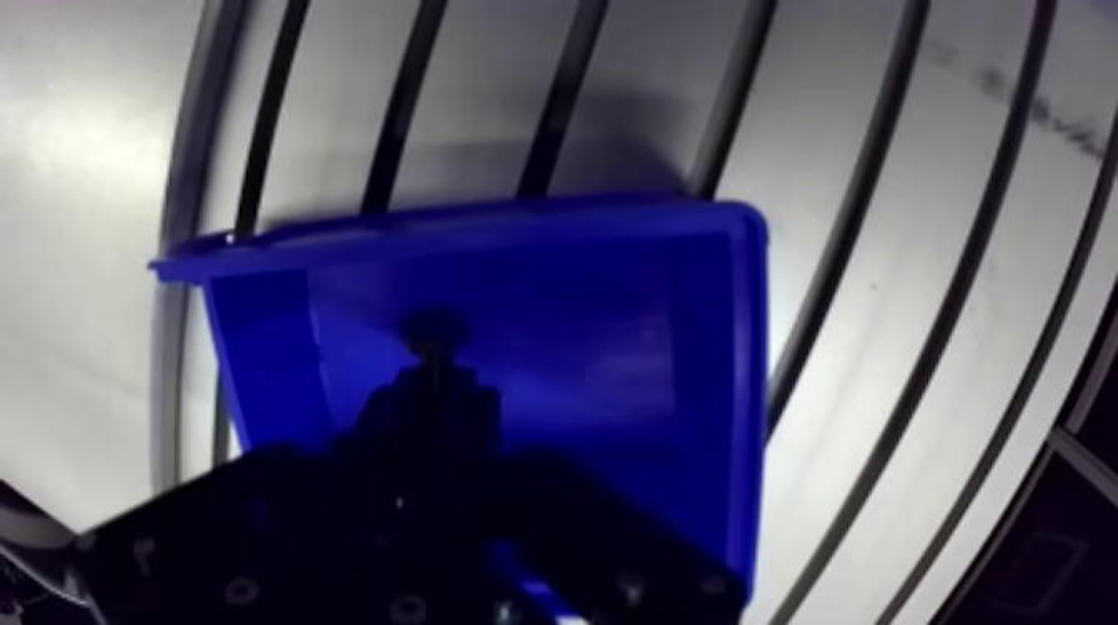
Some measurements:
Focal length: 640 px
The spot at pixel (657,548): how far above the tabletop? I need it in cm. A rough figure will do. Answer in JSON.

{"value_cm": 11}

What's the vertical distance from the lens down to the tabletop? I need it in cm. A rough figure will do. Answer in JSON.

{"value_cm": 20}

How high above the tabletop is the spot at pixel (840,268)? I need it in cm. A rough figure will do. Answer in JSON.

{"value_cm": 0}

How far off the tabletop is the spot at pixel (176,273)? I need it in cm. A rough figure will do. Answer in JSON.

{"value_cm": 7}

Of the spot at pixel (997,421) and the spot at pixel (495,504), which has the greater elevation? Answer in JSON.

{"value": "spot at pixel (495,504)"}

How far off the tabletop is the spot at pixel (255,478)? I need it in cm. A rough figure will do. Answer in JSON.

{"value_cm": 10}

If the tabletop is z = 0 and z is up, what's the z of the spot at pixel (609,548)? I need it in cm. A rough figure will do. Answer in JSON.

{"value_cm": 11}

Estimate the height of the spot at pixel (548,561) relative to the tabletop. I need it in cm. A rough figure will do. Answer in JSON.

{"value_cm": 11}

